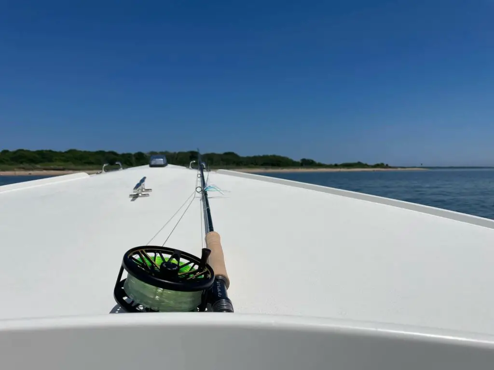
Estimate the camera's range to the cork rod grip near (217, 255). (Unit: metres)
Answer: about 0.582 metres
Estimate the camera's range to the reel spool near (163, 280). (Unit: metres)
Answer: about 0.406 metres
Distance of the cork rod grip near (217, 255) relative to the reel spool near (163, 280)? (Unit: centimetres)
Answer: about 18.0 centimetres
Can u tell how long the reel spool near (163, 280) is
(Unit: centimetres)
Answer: about 10.4 centimetres
